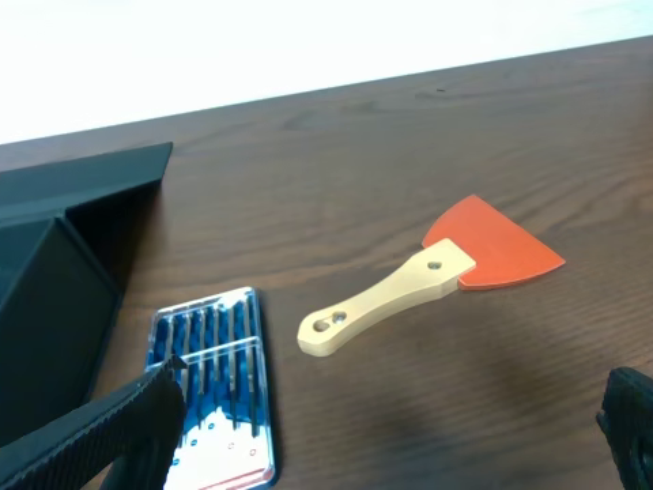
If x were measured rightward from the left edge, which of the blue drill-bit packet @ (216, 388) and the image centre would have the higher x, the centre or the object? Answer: The centre.
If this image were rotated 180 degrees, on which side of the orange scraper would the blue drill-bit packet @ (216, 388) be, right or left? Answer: Right.
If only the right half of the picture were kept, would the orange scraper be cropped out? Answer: No.
